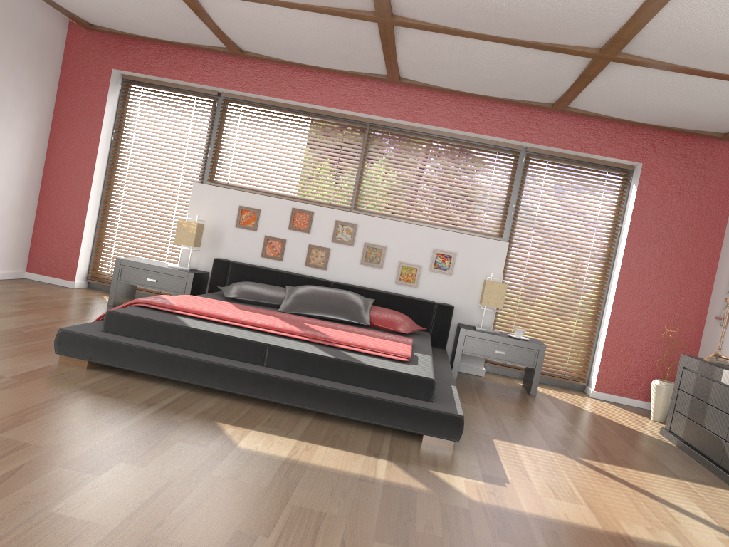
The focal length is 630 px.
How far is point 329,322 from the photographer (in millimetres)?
4453

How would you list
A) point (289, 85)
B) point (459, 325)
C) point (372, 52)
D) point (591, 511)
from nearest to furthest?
point (591, 511), point (372, 52), point (459, 325), point (289, 85)

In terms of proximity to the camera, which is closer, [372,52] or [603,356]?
[372,52]

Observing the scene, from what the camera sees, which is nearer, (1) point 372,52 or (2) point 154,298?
(2) point 154,298

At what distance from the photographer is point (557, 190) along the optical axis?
18.9 feet

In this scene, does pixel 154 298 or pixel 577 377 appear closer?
pixel 154 298

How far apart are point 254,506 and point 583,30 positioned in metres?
3.04

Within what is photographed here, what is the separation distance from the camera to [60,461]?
7.13ft

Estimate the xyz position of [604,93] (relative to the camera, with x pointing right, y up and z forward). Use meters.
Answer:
(1.75, 1.31, 4.59)

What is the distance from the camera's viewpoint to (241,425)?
293cm

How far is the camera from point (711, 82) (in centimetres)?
399

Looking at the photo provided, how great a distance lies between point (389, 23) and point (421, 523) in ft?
10.1

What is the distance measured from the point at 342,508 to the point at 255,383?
3.78ft

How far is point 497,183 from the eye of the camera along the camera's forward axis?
581 cm

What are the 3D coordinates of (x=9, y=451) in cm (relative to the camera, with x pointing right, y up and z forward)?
(-122, -61, 217)

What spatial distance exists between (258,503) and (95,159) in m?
4.77

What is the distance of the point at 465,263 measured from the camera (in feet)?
18.3

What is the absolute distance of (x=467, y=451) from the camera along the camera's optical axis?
3.22 metres

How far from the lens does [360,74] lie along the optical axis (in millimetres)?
5410

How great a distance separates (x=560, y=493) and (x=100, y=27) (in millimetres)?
5303

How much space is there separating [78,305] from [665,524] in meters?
4.47

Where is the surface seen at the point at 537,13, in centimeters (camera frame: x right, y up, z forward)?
(92, 139, 337)

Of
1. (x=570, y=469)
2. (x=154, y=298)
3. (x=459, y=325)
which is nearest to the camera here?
(x=570, y=469)
